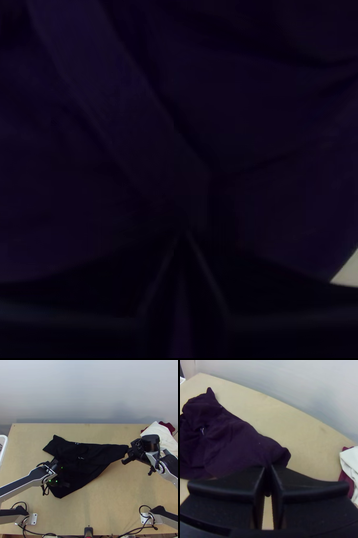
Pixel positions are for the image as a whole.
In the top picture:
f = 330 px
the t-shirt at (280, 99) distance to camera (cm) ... 11.2
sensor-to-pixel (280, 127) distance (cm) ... 11.5
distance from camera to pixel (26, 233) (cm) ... 11.1
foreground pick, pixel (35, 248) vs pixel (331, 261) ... pixel (35, 248)
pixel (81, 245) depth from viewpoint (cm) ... 11.4
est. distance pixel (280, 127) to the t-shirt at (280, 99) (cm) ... 1.0
